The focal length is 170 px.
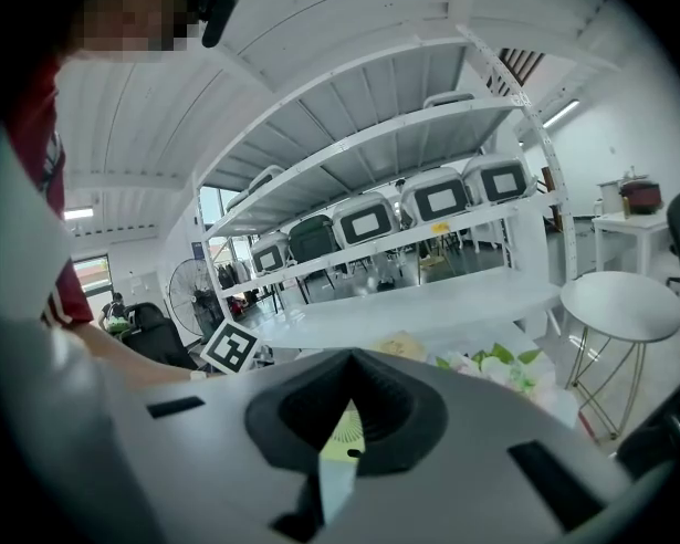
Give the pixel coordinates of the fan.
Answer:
(346, 429)

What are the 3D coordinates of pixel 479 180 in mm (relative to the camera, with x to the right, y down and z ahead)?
(606, -398, 533)

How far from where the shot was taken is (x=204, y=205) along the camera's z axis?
3.760 metres

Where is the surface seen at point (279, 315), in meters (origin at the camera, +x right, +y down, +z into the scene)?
(-0.560, 0.403, 1.472)

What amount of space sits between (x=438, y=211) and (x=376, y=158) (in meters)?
0.442

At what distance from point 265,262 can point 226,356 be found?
94.6cm

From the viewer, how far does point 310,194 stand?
1022mm

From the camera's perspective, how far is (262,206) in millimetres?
965

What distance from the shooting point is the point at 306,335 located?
91.1 centimetres

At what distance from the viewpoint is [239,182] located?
122.4 centimetres

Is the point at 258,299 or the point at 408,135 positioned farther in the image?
the point at 258,299

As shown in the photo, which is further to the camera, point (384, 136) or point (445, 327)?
point (445, 327)

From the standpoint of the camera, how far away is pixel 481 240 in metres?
2.830

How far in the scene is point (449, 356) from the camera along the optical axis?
0.847 feet

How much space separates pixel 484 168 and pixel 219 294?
1.700m

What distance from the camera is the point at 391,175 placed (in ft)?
3.427

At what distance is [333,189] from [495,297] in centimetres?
114.9

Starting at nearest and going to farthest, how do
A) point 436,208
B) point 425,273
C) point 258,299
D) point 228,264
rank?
point 436,208, point 425,273, point 228,264, point 258,299
